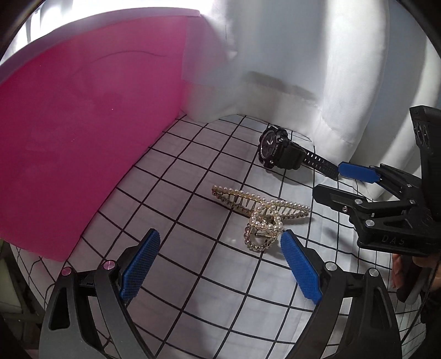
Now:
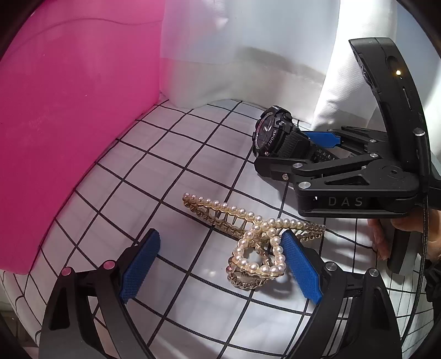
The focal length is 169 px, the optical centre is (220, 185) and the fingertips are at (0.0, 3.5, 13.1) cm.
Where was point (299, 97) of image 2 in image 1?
[292, 111]
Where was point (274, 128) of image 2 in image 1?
[276, 143]
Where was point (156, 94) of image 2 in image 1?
[177, 110]
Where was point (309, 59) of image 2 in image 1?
[299, 81]
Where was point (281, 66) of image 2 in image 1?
[278, 88]
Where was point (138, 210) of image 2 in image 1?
[176, 199]
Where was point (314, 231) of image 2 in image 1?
[303, 211]
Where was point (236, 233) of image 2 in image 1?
[248, 213]
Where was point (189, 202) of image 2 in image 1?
[216, 192]
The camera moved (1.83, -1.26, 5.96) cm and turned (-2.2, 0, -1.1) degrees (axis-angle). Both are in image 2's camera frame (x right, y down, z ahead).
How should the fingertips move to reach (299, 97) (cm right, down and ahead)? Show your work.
Match in image 1: (292, 111)
Lens distortion: too large to triangulate
Depth ~ 20.5 cm
Right of the camera ~ 11.6 cm
Down from the camera ~ -12.9 cm
Offset = (right, down, depth) - fingertips = (11.6, -12.9, 20.5) - (0.0, 3.5, 13.1) = (11.6, -16.4, 7.4) cm
Between the fingers? no
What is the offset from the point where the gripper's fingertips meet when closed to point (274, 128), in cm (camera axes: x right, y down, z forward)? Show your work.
Match in image 1: (276, 143)
Lens distortion: small
With the camera's turn undone = (276, 143) rotated by (2.2, 0, 1.1) degrees = (277, 137)
Parallax in y = 137 - 128 = 9 px, too small to triangulate
Depth ~ 13.7 cm
Right of the camera ~ 4.7 cm
Down from the camera ~ -5.0 cm
Offset = (right, down, depth) - fingertips = (4.7, -5.0, 13.7) - (0.0, 3.5, 13.1) = (4.7, -8.5, 0.6) cm
Between the fingers? no
